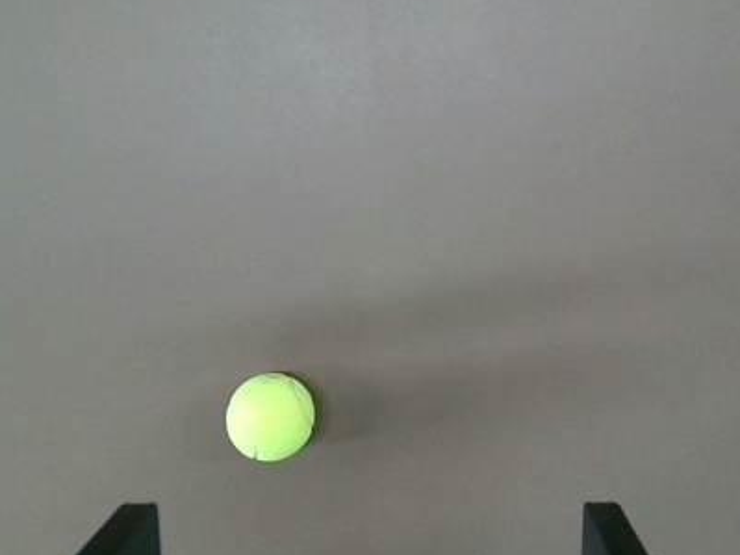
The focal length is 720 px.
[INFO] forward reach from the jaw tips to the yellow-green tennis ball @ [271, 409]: 0.364 metres
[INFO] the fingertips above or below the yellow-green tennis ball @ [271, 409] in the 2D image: below
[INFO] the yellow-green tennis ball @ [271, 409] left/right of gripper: left
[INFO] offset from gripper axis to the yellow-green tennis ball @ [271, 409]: left: 0.100 metres, then down: 0.092 metres
